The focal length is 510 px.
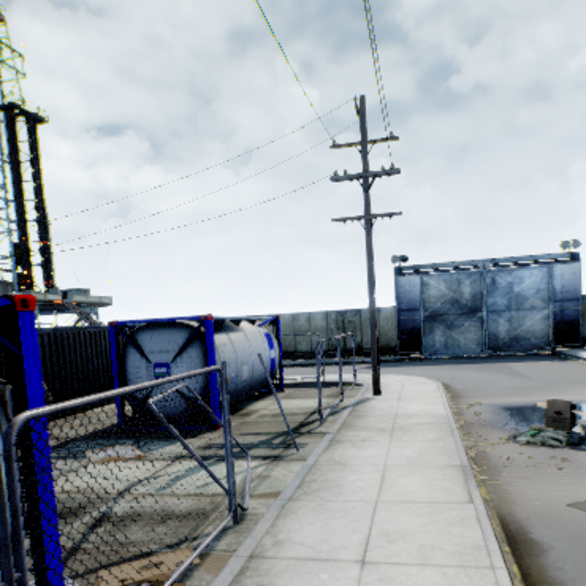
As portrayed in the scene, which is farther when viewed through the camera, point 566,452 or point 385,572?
point 566,452

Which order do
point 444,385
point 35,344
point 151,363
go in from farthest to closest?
point 444,385 > point 151,363 > point 35,344

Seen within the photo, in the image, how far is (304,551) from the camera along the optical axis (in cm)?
548

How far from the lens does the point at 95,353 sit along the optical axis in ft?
61.4

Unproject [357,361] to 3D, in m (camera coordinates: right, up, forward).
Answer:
(4.20, -4.67, 32.54)

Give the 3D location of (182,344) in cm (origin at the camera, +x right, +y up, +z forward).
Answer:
(-291, -146, 1345)

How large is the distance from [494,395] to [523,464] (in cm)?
848

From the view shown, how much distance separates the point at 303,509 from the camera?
685cm

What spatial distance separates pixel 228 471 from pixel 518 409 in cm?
1078

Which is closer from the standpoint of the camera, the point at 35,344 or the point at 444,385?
the point at 35,344

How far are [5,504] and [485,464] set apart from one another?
8.37m

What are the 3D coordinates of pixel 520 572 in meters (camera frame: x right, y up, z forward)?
(2.48, -3.05, 5.06)

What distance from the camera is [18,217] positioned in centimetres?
5297

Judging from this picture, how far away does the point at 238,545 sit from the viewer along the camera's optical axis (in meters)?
5.77

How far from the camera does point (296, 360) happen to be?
120 feet

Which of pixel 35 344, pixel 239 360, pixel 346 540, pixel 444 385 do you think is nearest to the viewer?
pixel 35 344

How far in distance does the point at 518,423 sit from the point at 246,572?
956 cm

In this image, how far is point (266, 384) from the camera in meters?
18.6

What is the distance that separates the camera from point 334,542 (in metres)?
5.69

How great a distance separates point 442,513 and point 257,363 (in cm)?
1092

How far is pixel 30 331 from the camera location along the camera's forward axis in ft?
14.4

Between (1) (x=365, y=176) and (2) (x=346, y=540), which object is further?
(1) (x=365, y=176)

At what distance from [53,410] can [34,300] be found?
139cm
